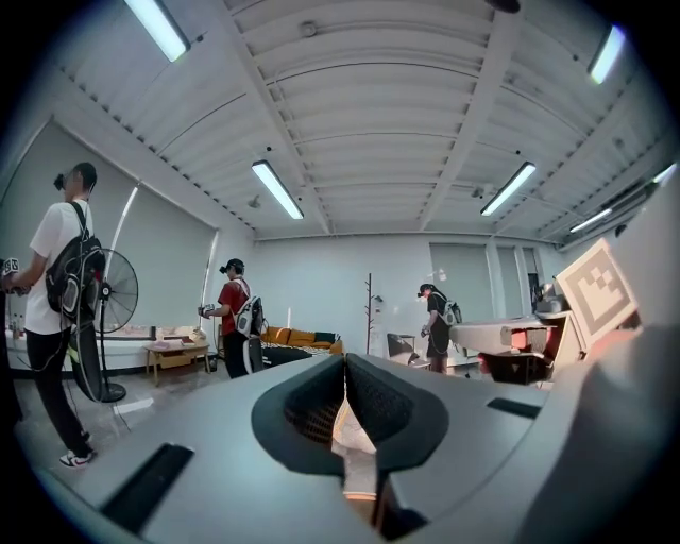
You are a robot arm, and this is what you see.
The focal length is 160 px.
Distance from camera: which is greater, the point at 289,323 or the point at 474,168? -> point at 289,323
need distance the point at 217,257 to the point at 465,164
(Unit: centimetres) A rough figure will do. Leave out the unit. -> 439
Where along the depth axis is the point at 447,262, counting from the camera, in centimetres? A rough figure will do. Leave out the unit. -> 306
